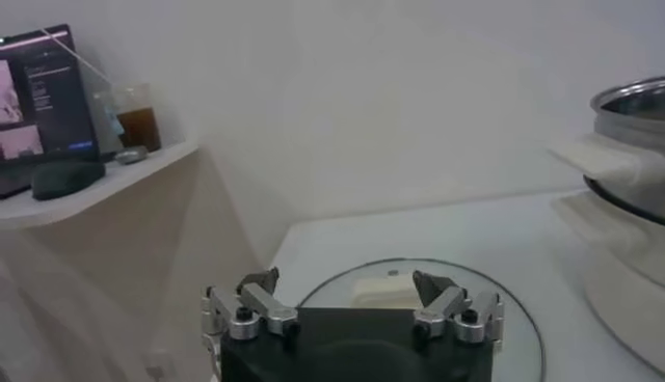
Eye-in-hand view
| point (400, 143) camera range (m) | 0.650 |
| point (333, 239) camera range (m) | 0.628 |
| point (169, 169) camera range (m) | 0.737 |
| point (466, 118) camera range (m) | 0.619 |
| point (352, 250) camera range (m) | 0.577 |
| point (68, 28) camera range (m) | 0.643 |
